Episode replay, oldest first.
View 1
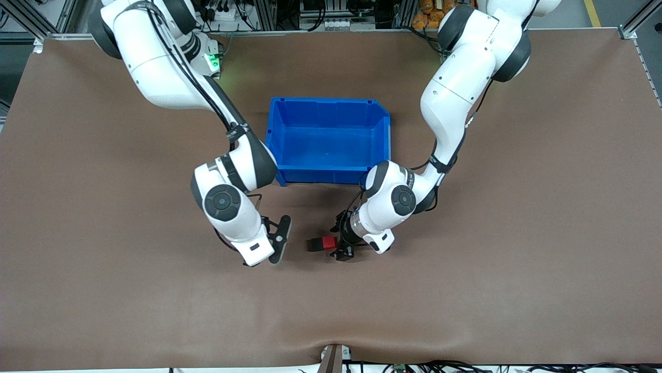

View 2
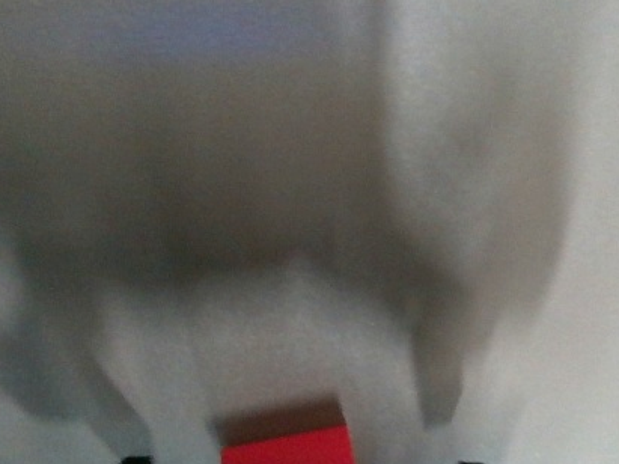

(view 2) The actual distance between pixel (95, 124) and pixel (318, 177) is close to 1.6 inches.
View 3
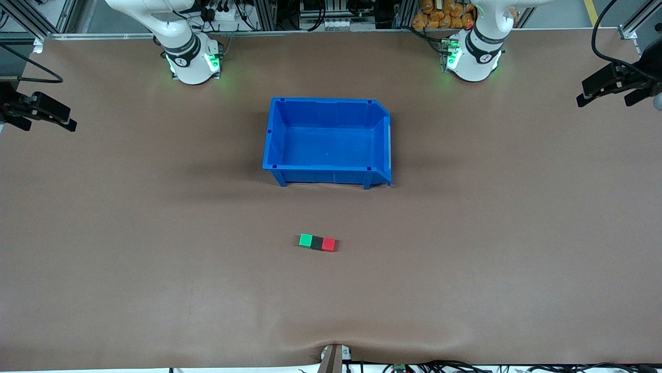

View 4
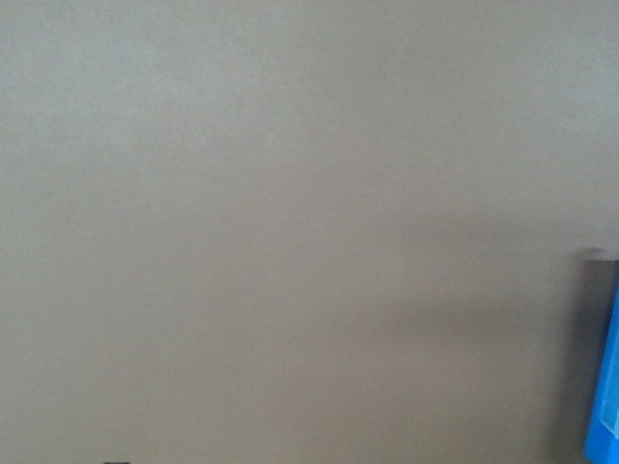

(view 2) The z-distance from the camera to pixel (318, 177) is 4.3 inches.
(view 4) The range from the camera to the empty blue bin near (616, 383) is 23.2 inches.
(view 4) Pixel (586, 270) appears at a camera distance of 24.7 inches.
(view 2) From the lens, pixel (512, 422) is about 6.0 inches away.
